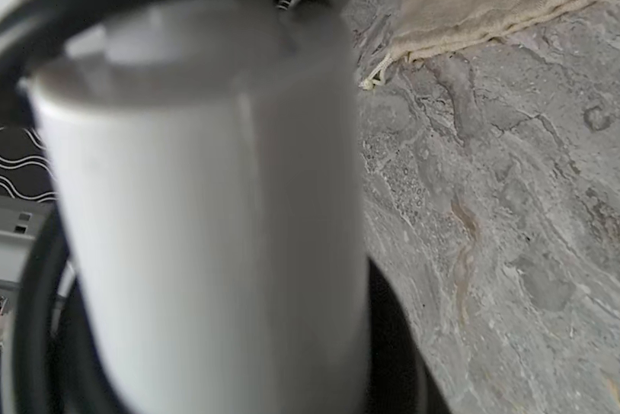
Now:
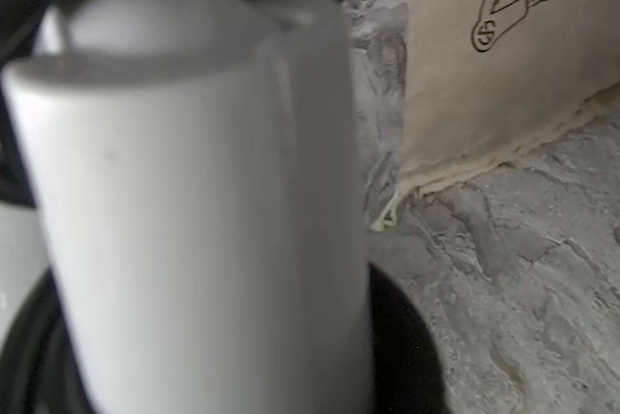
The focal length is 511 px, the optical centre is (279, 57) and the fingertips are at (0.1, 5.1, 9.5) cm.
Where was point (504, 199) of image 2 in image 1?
[488, 72]
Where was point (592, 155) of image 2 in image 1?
[580, 39]
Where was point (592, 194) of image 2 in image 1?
[572, 76]
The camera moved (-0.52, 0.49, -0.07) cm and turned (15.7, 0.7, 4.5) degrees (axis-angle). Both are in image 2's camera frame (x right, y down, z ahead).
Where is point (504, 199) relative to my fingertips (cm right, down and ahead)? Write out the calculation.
Match in image 1: (488, 72)
Lens distortion: small
Without the rotation = (488, 72) rotated by (-15.7, -0.7, -4.5) degrees = (496, 199)
Shift in x = 496 - 504 = -8 px, too small to triangulate
Depth by eye: about 31.0 cm
Right of the camera: about 13.7 cm
Down from the camera: about 8.1 cm
Offset = (right, down, depth) - fingertips = (13.7, 8.1, 31.0) - (0.1, 5.1, 9.5) = (13.6, 3.0, 21.5) cm
Between the fingers? no
